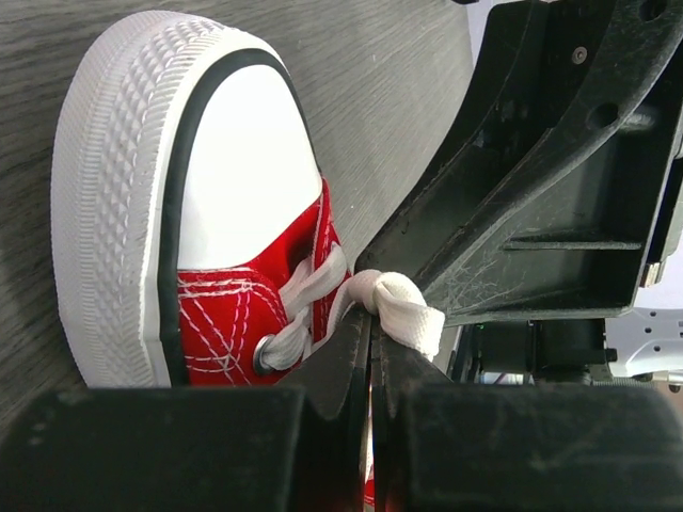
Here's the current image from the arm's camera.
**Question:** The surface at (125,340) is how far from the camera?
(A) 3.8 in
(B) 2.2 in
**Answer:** A

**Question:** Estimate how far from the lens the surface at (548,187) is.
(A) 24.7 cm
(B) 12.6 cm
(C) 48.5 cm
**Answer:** B

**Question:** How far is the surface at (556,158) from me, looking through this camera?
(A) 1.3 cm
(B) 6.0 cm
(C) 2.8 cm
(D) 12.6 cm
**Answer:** D

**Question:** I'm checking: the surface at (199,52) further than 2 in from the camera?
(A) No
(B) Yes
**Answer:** B

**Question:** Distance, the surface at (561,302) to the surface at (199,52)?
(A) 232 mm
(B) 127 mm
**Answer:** B

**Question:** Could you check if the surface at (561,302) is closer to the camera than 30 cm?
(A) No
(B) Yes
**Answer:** B

